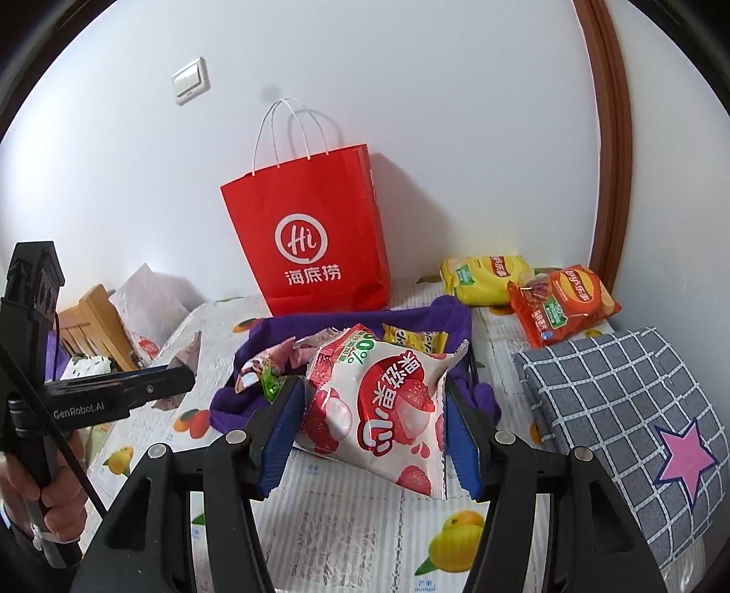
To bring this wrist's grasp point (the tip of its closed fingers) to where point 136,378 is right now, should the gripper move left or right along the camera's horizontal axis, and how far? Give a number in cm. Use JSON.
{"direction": "left", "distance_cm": 14.4}

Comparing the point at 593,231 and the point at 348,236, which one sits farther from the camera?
the point at 593,231

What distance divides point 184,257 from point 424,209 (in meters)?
0.584

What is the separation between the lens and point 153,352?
588 millimetres

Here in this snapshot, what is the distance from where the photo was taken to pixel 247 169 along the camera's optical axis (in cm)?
45.7

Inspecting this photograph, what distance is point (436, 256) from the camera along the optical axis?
0.540 m

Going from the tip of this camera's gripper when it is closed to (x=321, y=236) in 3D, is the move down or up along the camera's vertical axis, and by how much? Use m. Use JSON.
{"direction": "up", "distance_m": 0.148}

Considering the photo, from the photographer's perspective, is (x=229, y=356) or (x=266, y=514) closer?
(x=266, y=514)

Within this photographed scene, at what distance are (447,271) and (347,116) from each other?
1.070 feet

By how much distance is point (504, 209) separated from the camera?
0.466 m

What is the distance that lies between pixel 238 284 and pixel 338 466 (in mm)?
510

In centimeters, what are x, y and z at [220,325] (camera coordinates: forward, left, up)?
(54.5, 32.5, -3.3)

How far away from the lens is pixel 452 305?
396mm

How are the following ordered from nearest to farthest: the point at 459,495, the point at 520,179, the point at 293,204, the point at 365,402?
the point at 365,402 < the point at 459,495 < the point at 293,204 < the point at 520,179

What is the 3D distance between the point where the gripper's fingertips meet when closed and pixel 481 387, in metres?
0.195

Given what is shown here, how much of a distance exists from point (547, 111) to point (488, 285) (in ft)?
1.164

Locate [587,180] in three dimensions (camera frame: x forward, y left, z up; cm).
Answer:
(39.4, -43.7, 26.0)

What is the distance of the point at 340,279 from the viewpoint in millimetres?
454

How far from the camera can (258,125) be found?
1.323 ft

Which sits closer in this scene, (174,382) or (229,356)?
(174,382)

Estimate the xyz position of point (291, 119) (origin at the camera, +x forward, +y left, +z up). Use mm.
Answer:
(398, 140, 337)

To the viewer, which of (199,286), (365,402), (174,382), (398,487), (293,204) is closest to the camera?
(365,402)

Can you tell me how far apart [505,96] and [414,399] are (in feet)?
1.675

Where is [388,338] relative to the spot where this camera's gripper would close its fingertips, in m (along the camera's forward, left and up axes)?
(0.230, -0.022, 0.000)

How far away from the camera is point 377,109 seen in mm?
383

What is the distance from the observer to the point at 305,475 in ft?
0.858

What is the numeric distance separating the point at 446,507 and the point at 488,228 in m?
0.471
